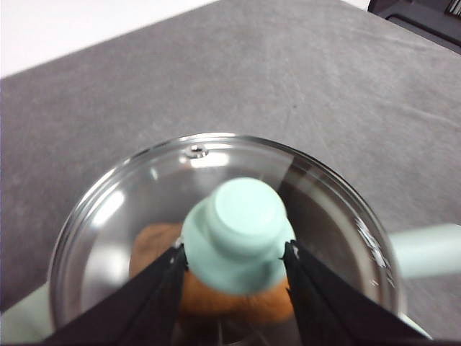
If the gripper moves left in the camera's view, relative to the lid near (154, 187) is it heading away from it or toward it? toward it
Compared with the spot now at the image centre, does the lid near (154, 187) slip out of the picture later or earlier when the camera turns right? earlier
